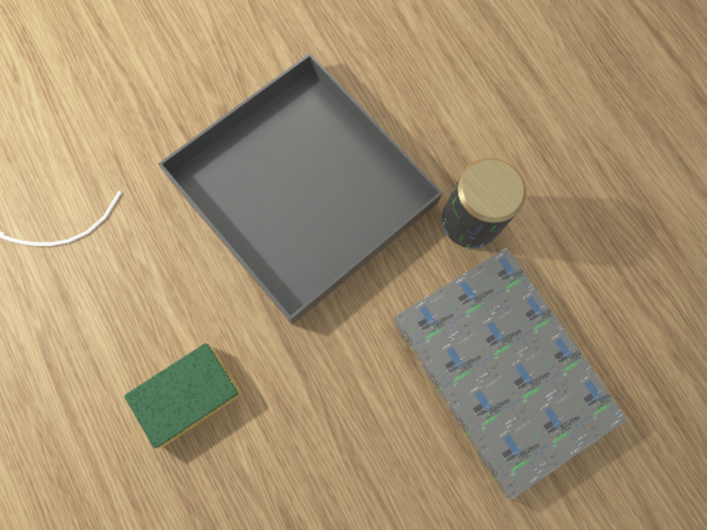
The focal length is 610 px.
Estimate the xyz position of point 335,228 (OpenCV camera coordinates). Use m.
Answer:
(-0.022, -0.045, 0.744)

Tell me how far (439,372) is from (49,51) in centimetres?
64.8

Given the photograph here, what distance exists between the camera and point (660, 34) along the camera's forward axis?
832mm

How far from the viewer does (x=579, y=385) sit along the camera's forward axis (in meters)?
0.684

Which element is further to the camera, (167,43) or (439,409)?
(167,43)

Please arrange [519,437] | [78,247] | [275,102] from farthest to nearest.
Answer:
[275,102] > [78,247] > [519,437]

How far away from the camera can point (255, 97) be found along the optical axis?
2.468 ft

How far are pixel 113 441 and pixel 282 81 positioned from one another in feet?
1.551

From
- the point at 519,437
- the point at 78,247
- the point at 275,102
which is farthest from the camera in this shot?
the point at 275,102

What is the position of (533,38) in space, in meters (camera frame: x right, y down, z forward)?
(0.244, -0.309, 0.824)

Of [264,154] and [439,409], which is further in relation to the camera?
[264,154]

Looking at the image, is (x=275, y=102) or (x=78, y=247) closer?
(x=78, y=247)

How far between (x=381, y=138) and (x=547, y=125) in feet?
0.731

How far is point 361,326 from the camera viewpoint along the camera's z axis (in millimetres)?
718

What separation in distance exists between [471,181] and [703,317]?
345 millimetres

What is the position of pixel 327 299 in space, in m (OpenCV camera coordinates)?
(-0.031, 0.042, 0.725)

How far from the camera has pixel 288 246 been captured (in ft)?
2.416

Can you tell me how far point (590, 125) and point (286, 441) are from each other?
55.3cm

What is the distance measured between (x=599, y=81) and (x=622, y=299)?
0.298 metres

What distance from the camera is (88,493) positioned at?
0.662m

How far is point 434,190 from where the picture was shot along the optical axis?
28.71 inches

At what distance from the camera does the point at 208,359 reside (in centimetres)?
67.1

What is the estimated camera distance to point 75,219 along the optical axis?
74.0cm
